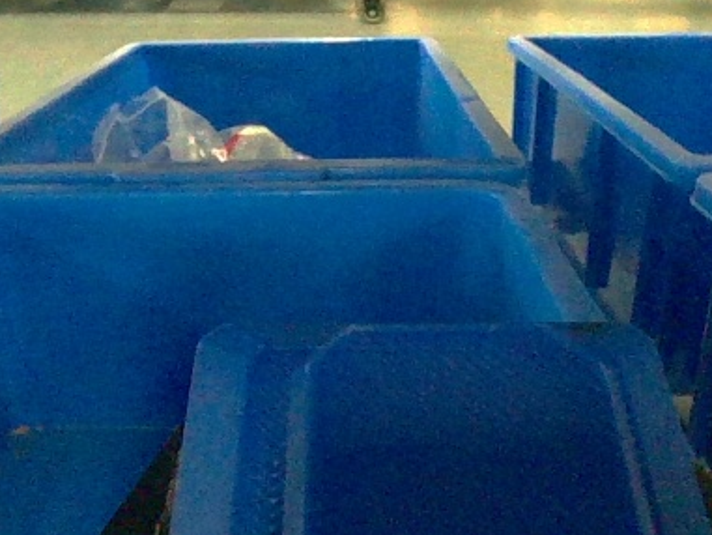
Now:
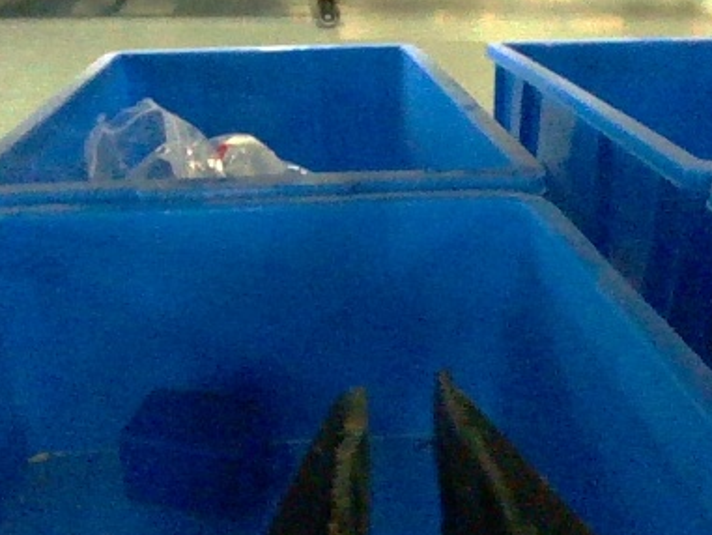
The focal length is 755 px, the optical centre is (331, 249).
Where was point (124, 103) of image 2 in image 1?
[137, 92]
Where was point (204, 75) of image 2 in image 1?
[223, 66]
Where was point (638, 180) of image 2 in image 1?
[635, 175]
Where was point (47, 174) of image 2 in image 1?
[47, 157]
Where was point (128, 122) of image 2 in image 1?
[138, 111]
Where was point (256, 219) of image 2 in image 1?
[228, 203]
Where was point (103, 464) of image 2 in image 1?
[80, 440]
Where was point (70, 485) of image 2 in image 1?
[45, 458]
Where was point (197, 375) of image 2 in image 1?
[171, 355]
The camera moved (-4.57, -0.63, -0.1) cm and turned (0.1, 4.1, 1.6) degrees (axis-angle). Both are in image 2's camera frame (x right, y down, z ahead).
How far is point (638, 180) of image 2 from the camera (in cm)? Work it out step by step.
In image 1: (635, 175)
Lens distortion: small
Without the rotation = (635, 175) rotated by (-0.1, -4.1, -1.6) degrees = (572, 171)
Parallax in x = 572 - 638 = -66 px
Pixels from centre = 572 - 331 = 241 px
Depth = (focal length * move right - pixels from centre * move ahead) / parallax = (755 * (-4.57) - 241 * (-0.1)) / (-66) = (-3450.35 - (-24.1)) / (-66) = -3426.25 / (-66) = 51.9 cm
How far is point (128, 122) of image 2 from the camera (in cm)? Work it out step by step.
In image 1: (138, 111)
Lens distortion: small
Without the rotation = (138, 111) rotated by (-0.1, -4.1, -1.6) degrees = (75, 116)
Parallax in x = 75 - 128 = -53 px
Pixels from centre = 75 - 331 = -256 px
Depth = (focal length * move right - pixels from centre * move ahead) / parallax = (755 * (-4.57) - (-256) * (-0.1)) / (-53) = (-3450.35 - 25.6) / (-53) = -3475.95 / (-53) = 65.6 cm
